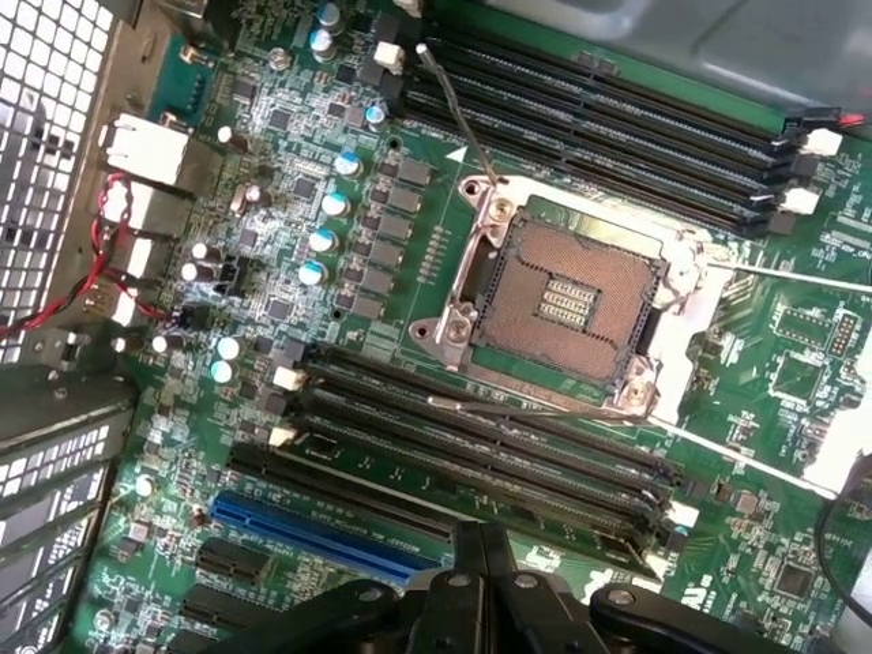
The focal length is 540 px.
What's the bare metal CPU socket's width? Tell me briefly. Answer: I'd say 0.059 metres.
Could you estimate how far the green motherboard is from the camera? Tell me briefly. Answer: I'd say 0.201 metres.
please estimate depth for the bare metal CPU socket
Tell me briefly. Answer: I'd say 0.201 metres.
